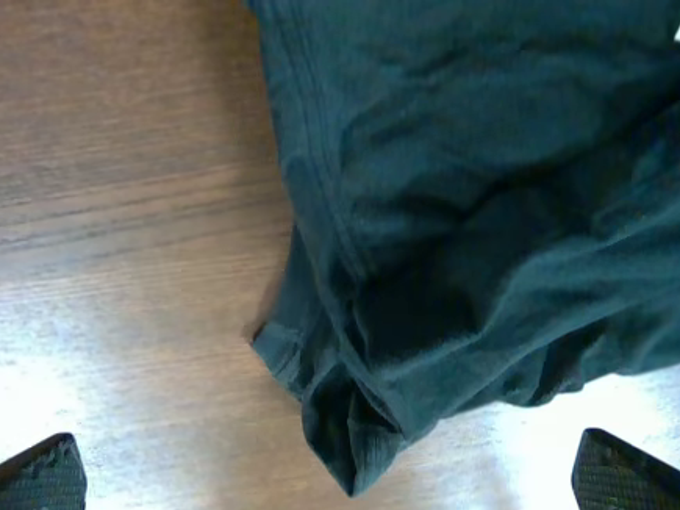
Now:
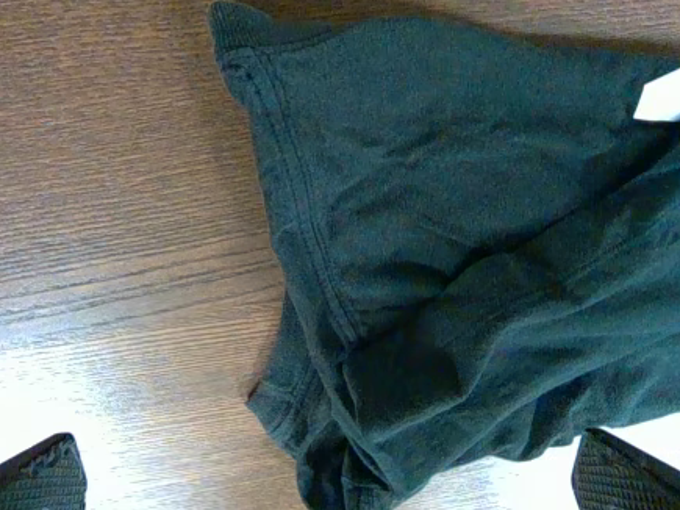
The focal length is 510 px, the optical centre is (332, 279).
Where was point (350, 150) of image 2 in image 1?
[368, 68]
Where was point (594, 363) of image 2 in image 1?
[612, 307]
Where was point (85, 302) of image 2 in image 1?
[84, 232]
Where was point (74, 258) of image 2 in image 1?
[72, 185]
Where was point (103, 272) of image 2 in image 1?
[103, 201]
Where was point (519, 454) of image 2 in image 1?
[528, 400]
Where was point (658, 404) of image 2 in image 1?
[673, 352]
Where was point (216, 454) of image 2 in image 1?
[220, 395]
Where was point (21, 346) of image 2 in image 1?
[18, 277]
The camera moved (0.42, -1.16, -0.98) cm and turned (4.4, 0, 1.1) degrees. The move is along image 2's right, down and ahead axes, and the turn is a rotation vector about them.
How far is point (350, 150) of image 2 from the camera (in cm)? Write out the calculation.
Same point in image 1: (368, 68)
Lens distortion: small
With the camera's turn undone = (368, 68) rotated by (-4.4, 0, -1.1) degrees = (363, 112)
Parallax in y = 112 − 150 = -38 px
Pixels from centre = 112 − 279 = -167 px
Depth = (focal length × move down − pixels from centre × move ahead) / parallax = (510 × (-1.16) − (-167) × (-0.98)) / (-38) = (-591.6 − 163.66) / (-38) = -755.26 / (-38) = 19.9 cm
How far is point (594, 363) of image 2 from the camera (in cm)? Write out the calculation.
Same point in image 1: (612, 307)
Lens distortion: small
With the camera's turn undone = (612, 307) rotated by (-4.4, 0, -1.1) degrees = (615, 341)
Parallax in y = 341 − 363 = -22 px
Pixels from centre = 341 − 279 = 62 px
Depth = (focal length × move down − pixels from centre × move ahead) / parallax = (510 × (-1.16) − 62 × (-0.98)) / (-22) = (-591.6 − (-60.76)) / (-22) = -530.84 / (-22) = 24.1 cm
